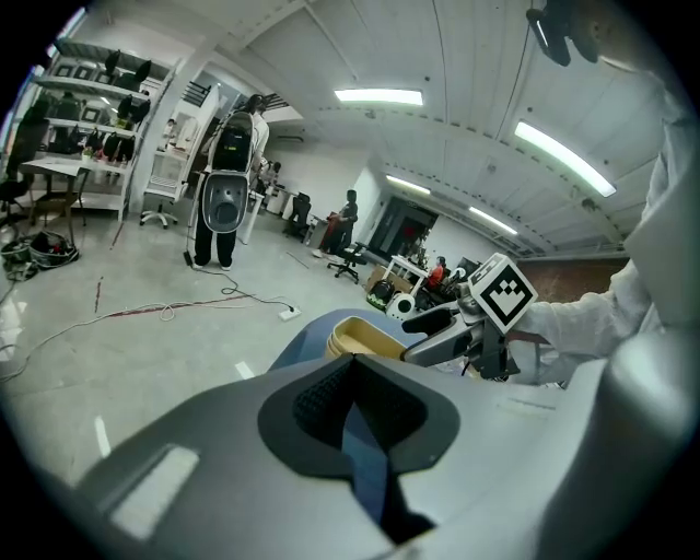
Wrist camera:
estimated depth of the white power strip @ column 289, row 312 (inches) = 51.8
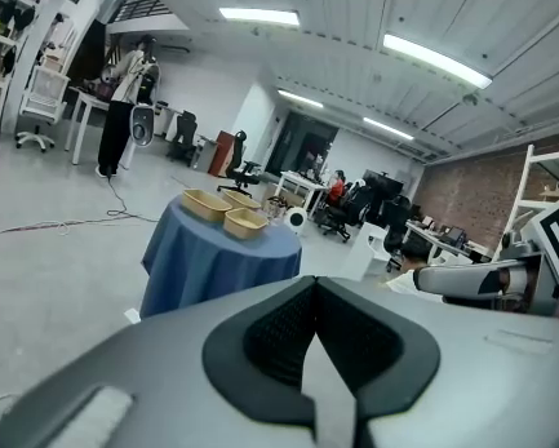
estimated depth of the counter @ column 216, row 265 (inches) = 20.4
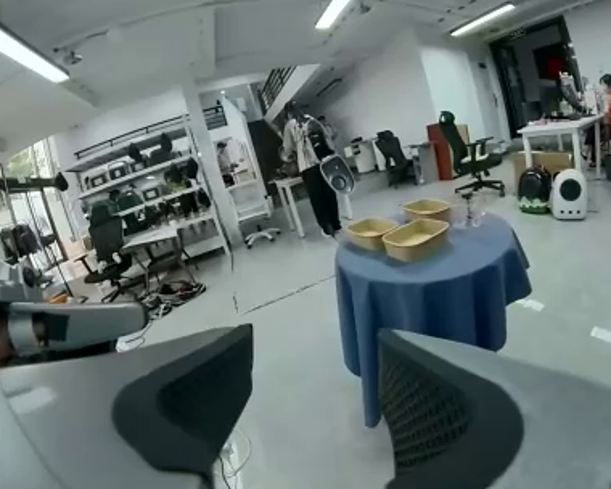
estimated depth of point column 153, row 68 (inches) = 102.9
